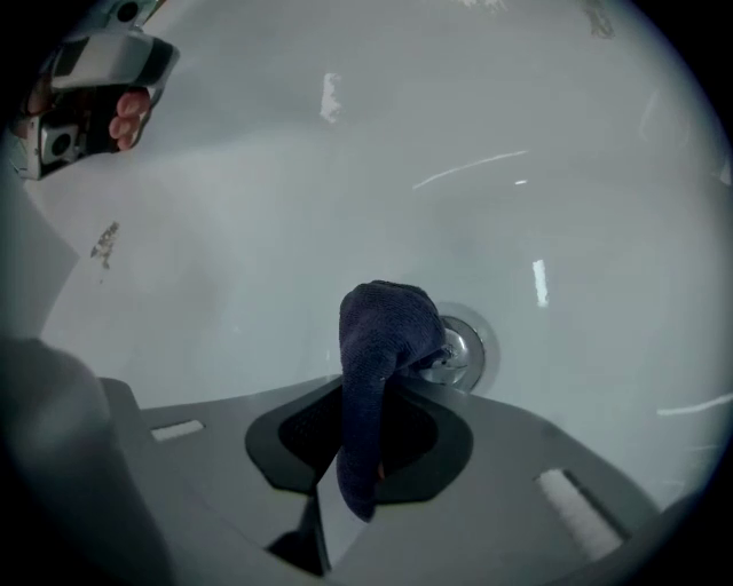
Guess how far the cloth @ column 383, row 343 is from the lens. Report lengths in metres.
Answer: 0.080 metres
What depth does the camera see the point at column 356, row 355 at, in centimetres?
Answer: 8.2 centimetres
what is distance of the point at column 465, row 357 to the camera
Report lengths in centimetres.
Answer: 12.1 centimetres
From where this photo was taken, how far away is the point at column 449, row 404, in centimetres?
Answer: 6.1 centimetres
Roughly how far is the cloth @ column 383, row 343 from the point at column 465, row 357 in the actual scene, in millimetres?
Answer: 87 millimetres
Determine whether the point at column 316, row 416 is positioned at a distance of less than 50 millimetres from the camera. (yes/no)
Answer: no
